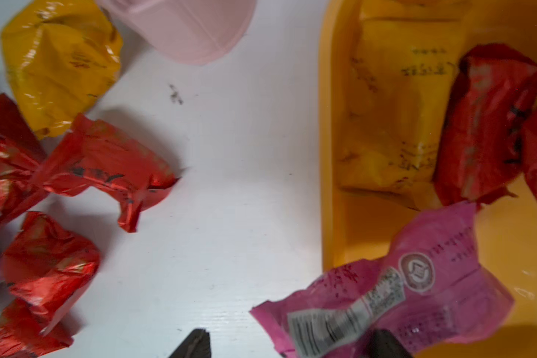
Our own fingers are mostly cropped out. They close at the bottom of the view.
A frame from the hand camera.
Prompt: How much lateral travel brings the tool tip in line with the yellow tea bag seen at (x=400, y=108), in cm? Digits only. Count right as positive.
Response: 5.8

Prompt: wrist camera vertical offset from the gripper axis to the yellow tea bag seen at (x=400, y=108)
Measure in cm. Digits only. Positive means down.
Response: -7.1

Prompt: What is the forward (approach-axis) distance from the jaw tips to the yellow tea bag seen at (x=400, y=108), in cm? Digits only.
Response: 7.0

